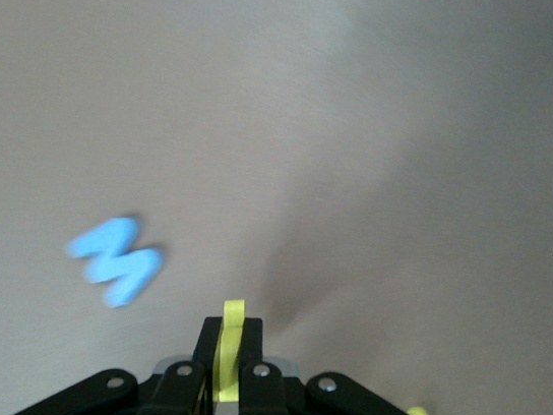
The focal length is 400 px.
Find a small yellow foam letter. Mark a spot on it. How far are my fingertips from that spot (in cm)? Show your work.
Where the fingertips would meet: pixel (232, 352), depth ≈ 16.4 cm
Small yellow foam letter: pixel (231, 335), depth ≈ 14.8 cm
Ahead = object depth - fingertip depth = 14.8 - 16.4 = -1.6 cm
Right of the fingertips ≈ 0.1 cm
Down from the fingertips ≈ -1.3 cm
Total distance = sqrt(ahead^2 + right^2 + down^2) = sqrt((-1.6)^2 + 0.1^2 + (-1.3)^2) = 2.1 cm
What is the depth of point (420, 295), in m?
0.18
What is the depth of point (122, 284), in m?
0.19
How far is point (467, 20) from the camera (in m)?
0.18
